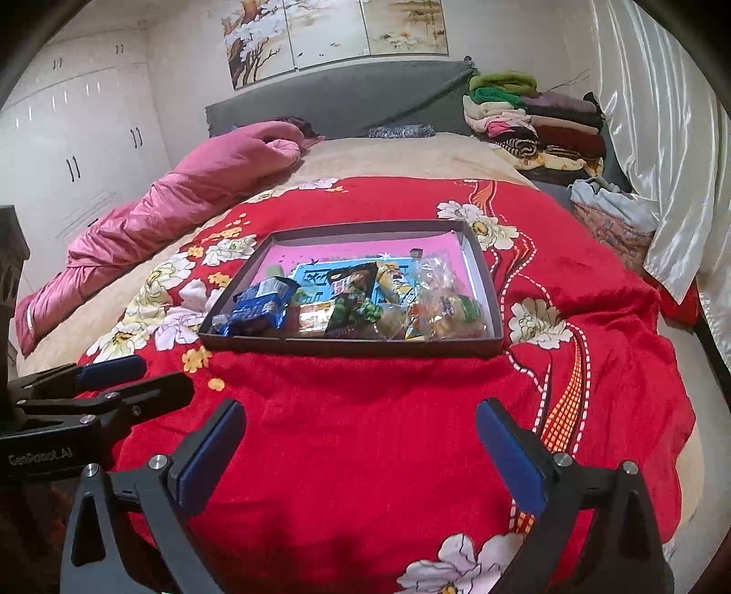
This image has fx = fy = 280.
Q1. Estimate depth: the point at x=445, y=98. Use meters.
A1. Roughly 1.453m

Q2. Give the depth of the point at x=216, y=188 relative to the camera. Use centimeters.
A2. Roughly 69.8cm

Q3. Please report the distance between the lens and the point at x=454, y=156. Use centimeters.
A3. Roughly 89.2cm

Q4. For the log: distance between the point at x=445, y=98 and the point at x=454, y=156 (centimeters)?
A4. Roughly 112.5cm

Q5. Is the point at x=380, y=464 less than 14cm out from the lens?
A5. No

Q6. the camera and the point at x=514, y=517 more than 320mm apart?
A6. No

